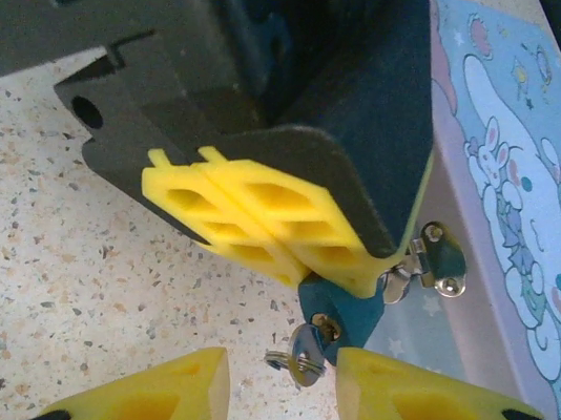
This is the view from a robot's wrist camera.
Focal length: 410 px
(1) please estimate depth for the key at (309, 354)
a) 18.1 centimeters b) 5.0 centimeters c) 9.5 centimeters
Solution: c
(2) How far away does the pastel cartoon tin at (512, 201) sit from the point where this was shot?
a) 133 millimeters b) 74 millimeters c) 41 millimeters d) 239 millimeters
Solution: a
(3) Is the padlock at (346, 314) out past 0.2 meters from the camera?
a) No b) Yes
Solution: a
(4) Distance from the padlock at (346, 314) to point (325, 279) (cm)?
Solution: 1.0 centimeters
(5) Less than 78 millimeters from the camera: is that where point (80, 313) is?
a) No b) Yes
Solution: a
